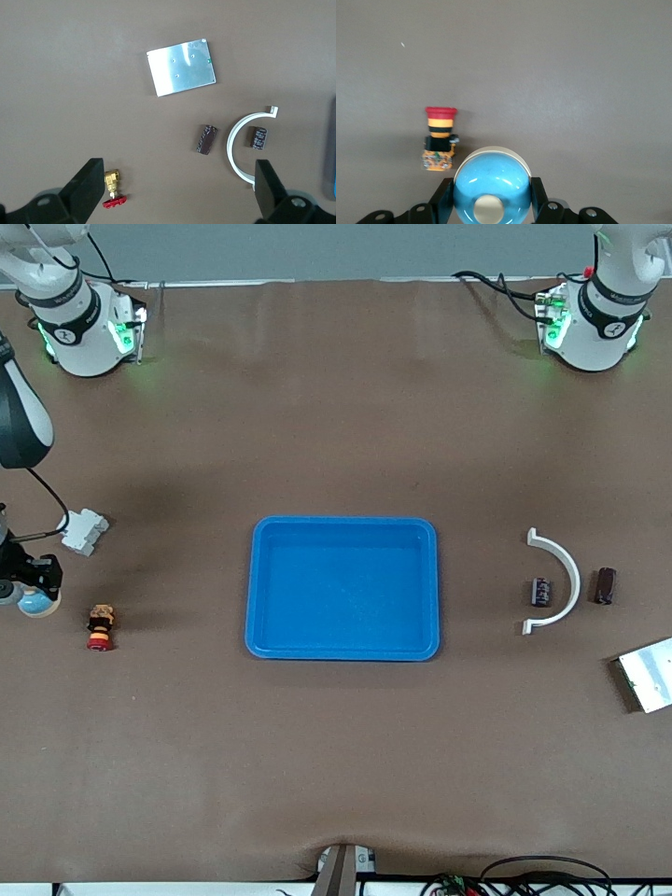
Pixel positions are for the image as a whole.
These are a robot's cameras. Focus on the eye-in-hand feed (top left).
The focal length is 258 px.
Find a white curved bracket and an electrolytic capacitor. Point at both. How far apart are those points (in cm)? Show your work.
White curved bracket: pixel (229, 146), depth: about 57.6 cm
Electrolytic capacitor: pixel (258, 138), depth: about 57.4 cm
Difference across the image: about 6.7 cm
Depth difference = 57.6 - 57.4 = 0.2 cm
Total distance = sqrt(difference across the image^2 + depth difference^2) = sqrt(6.7^2 + 0.2^2) = 6.7 cm
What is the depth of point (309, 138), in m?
0.610
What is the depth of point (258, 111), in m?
0.602
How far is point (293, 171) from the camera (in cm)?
61.0
